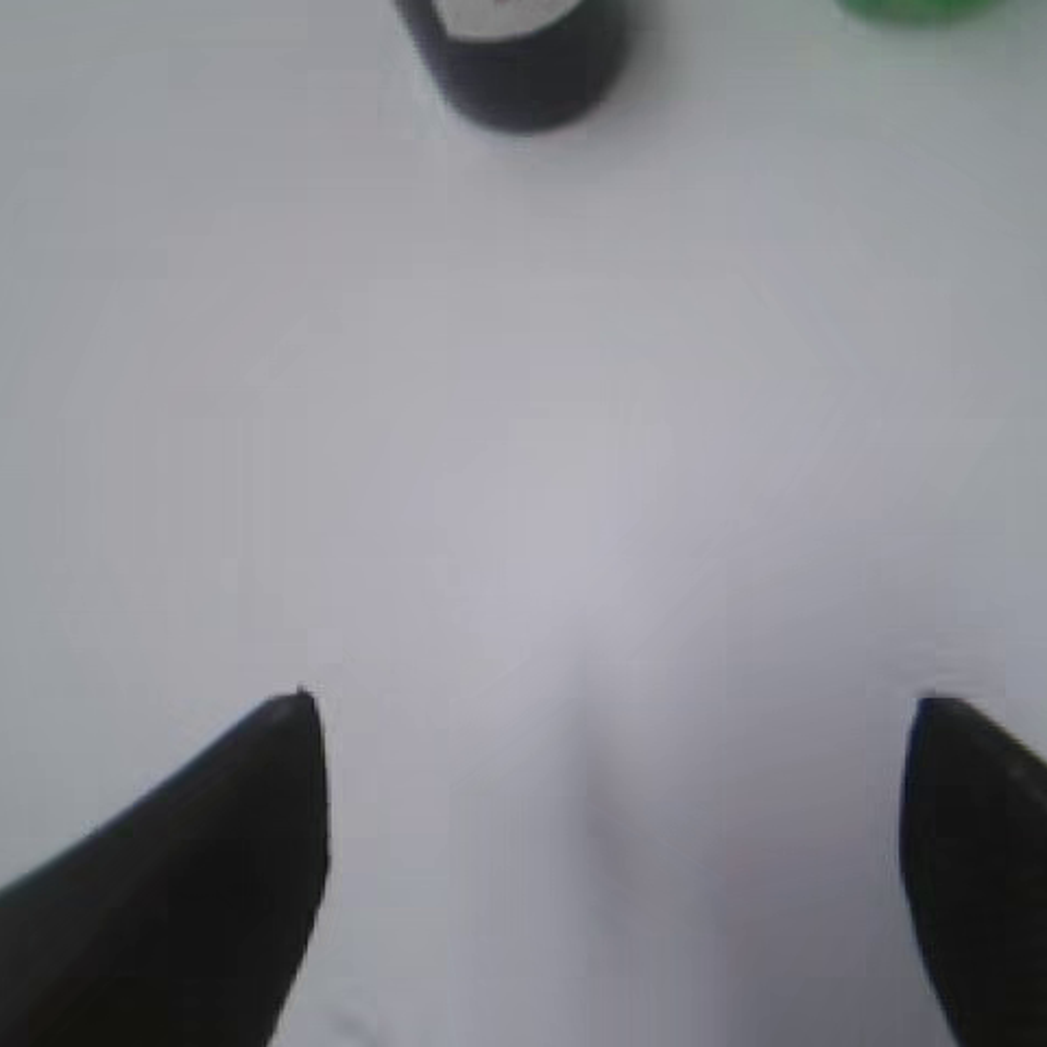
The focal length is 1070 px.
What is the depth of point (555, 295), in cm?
27.8
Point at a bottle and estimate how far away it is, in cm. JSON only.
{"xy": [515, 64], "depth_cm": 25.1}
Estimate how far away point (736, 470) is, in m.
0.263
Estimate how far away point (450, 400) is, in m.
0.277
